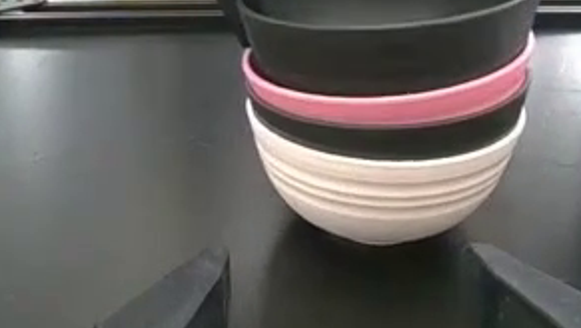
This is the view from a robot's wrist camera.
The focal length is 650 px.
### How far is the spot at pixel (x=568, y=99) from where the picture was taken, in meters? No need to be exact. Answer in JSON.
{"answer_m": 0.55}

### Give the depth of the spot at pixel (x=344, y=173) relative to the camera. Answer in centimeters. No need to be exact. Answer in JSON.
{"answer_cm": 30}

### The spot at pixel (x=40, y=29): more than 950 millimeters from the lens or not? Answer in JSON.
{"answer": false}

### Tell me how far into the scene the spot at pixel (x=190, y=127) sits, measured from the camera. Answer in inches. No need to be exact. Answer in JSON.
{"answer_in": 20}

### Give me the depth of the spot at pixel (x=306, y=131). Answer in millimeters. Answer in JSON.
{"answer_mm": 299}

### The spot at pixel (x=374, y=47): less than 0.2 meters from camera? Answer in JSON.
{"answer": false}

